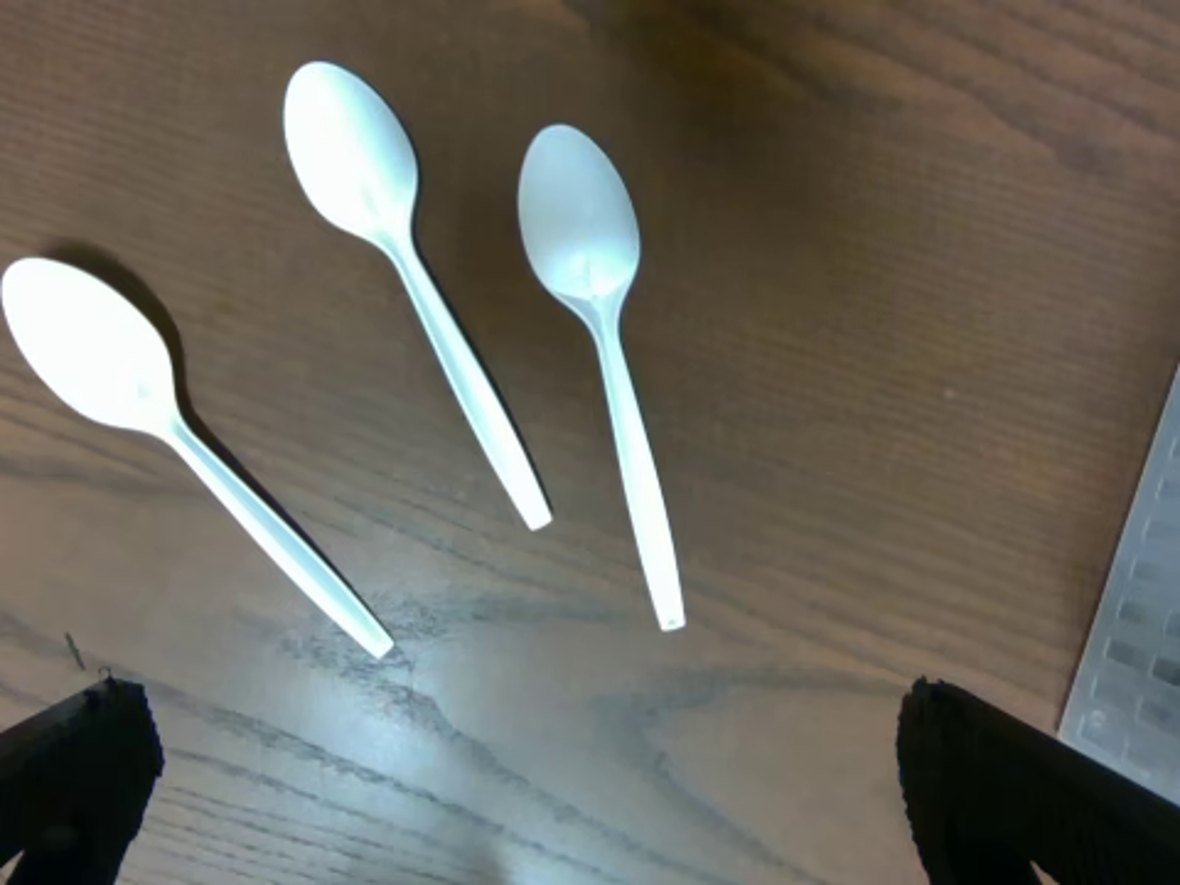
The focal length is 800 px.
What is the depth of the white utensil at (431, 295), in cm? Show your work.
Real size ≈ 15.8 cm
Opposite edges: (301, 67), (542, 490)
Size in the image = √((542 - 301)² + (490 - 67)²) = 487 px
Distance from the camera = focal length × real size / size in the image = 800 × 15.8 / 487 = 26.0 cm
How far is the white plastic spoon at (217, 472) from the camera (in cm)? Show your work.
Real size ≈ 17.5 cm
Opposite edges: (11, 266), (390, 645)
Size in the image = √((390 - 11)² + (645 - 266)²) = 536 px
Distance from the camera = focal length × real size / size in the image = 800 × 17.5 / 536 = 26.1 cm
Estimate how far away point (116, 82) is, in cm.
25.9
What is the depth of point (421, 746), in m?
0.27
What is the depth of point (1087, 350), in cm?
26.3
